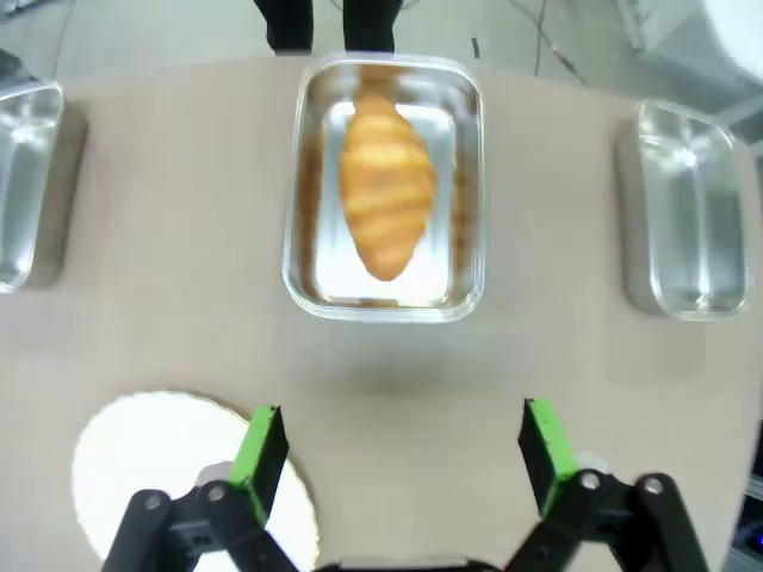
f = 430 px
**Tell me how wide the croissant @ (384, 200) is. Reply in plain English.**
For the croissant @ (384, 200), the width is 0.065 m.

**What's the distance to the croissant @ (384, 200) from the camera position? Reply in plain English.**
Along the camera's viewing axis, the croissant @ (384, 200) is 0.279 m out.

